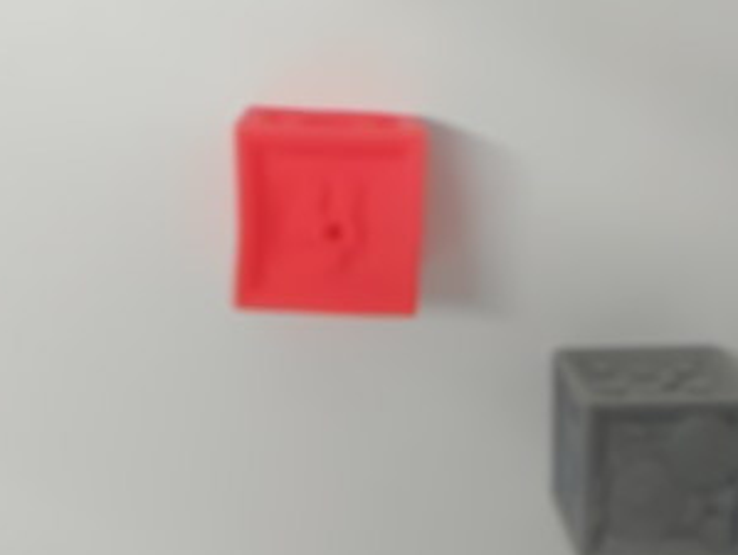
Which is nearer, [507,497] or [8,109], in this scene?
[8,109]

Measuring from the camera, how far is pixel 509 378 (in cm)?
42.0

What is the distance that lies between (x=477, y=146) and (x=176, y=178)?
9.7 cm

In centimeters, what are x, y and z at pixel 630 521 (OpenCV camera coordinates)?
(7.9, 7.3, 37.4)

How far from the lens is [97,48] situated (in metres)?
0.39

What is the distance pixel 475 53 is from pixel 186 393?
14.6 cm

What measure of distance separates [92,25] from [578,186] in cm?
16.1

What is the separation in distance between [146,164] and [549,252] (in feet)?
0.44

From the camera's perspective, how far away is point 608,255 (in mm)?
411

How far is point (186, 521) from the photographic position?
1.407ft

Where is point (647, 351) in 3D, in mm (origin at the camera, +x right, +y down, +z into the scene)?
(92, 25, 414)

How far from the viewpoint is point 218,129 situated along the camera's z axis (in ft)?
1.31

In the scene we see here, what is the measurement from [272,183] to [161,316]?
8.1 centimetres

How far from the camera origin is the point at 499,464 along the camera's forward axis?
0.43 metres

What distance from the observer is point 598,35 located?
39.6cm

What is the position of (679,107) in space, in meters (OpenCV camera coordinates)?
(0.098, -0.053, 0.401)

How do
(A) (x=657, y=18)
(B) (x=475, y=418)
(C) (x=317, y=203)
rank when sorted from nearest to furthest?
(C) (x=317, y=203) < (A) (x=657, y=18) < (B) (x=475, y=418)

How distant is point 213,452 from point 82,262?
0.08m

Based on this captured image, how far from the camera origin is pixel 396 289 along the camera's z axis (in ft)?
1.18

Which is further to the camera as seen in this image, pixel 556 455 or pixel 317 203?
pixel 556 455

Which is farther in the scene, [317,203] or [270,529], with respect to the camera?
[270,529]

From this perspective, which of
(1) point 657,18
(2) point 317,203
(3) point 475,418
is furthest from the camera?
(3) point 475,418

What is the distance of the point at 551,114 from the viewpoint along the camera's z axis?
15.78 inches
